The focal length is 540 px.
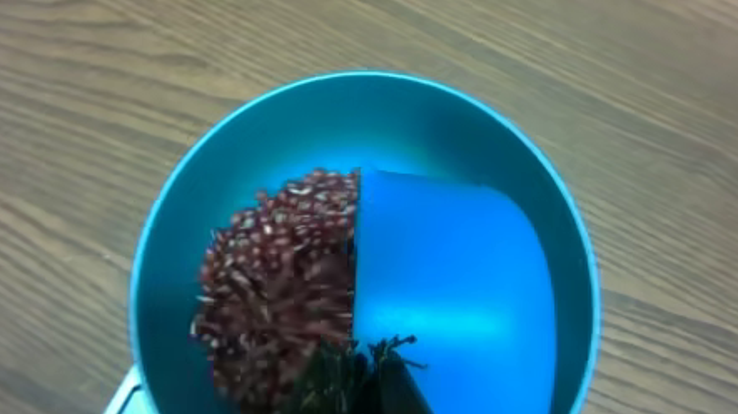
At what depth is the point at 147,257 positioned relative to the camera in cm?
19.2

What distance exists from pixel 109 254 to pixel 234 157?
11.6 cm

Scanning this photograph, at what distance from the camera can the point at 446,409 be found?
106 mm

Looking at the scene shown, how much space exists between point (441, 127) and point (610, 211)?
0.473 ft

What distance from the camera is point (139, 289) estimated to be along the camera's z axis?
188 mm

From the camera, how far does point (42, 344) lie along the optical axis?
0.27m

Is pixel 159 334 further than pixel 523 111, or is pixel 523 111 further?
pixel 523 111

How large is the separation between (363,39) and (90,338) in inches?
8.75

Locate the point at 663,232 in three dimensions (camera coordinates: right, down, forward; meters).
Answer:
(0.172, 0.015, 0.315)

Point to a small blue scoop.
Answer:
(451, 304)

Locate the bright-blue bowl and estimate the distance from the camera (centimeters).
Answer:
[174, 264], 20.9 centimeters

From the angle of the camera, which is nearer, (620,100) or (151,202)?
(151,202)

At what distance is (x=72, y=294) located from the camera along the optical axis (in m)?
0.28

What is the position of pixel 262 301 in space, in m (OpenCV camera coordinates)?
(-0.044, 0.039, 0.228)

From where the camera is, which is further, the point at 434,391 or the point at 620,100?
the point at 620,100

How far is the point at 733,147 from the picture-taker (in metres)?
0.33

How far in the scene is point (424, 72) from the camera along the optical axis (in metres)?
0.32

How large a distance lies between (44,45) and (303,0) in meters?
0.15

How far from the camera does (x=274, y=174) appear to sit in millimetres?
247
